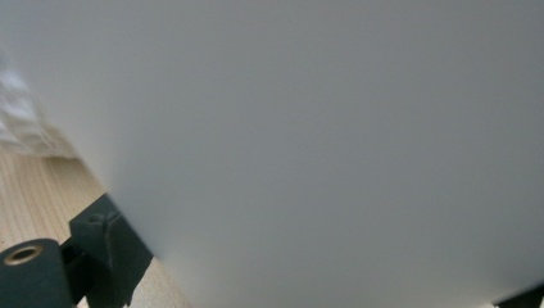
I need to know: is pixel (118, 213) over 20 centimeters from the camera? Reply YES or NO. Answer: NO.
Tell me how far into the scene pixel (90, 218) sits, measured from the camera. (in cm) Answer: Roughly 6.5 centimeters.
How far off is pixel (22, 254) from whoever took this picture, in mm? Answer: Roughly 62 millimeters.
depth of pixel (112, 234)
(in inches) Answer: Roughly 2.6 inches.
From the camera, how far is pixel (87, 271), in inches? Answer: Roughly 2.6 inches.
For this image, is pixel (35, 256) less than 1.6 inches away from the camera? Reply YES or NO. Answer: NO.
